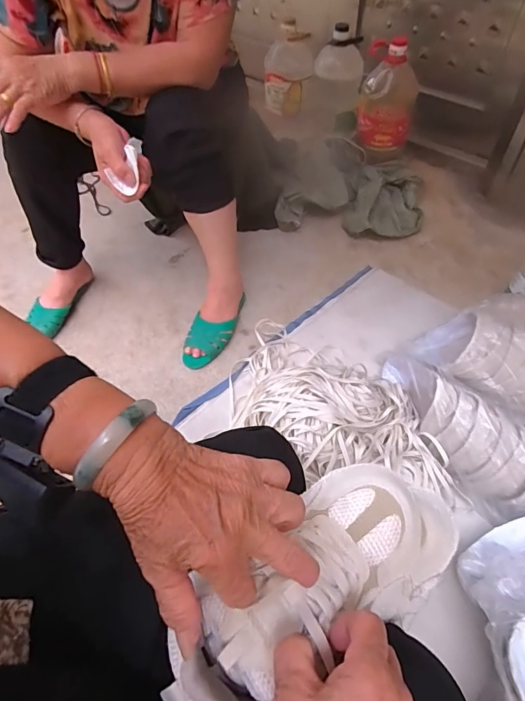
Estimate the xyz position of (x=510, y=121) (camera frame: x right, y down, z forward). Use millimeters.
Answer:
(711, -658, 1163)

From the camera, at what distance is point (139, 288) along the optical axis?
1.095 m

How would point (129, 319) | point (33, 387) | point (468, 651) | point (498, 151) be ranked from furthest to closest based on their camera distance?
point (498, 151)
point (129, 319)
point (468, 651)
point (33, 387)

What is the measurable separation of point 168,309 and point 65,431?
80.8 cm

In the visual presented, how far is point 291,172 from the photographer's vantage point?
3.735 feet

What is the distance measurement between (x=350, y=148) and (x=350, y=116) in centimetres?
20.7

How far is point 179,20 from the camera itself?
0.658m

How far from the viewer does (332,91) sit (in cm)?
129.9

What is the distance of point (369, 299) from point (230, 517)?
85.2 cm

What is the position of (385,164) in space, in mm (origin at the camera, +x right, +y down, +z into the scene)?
(378, -572, 1254)

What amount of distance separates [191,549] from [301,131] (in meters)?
1.461

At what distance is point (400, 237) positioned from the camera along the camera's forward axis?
1.123 m

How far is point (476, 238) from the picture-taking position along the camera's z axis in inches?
43.04

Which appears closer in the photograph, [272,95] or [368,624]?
[368,624]

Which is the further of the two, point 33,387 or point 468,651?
point 468,651

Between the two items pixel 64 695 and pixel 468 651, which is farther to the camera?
pixel 468 651

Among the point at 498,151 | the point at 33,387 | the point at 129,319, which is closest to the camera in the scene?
the point at 33,387

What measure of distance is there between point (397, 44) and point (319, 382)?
38.01 inches

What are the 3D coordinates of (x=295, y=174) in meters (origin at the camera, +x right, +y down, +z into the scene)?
(0.093, -0.491, 1.147)

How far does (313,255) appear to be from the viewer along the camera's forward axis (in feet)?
3.662

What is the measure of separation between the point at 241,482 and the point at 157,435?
0.202ft

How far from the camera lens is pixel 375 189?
3.902 feet

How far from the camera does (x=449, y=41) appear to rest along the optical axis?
117.8 cm
